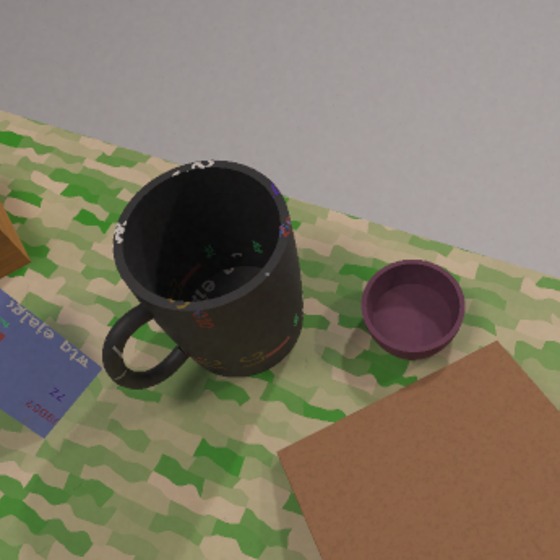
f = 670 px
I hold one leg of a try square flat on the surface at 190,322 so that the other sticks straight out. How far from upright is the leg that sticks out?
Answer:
89 degrees
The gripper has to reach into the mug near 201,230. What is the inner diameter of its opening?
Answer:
80 millimeters
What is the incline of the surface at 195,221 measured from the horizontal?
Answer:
88 degrees
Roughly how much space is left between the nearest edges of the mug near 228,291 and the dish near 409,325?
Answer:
35 millimeters
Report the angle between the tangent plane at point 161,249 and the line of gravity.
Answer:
2 degrees
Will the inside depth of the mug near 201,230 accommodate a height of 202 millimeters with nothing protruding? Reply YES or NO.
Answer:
NO
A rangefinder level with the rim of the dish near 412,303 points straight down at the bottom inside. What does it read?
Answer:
20 millimeters
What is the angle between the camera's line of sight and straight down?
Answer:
30 degrees
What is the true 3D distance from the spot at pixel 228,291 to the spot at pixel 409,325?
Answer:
117 millimeters
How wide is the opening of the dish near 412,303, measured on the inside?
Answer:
55 millimeters
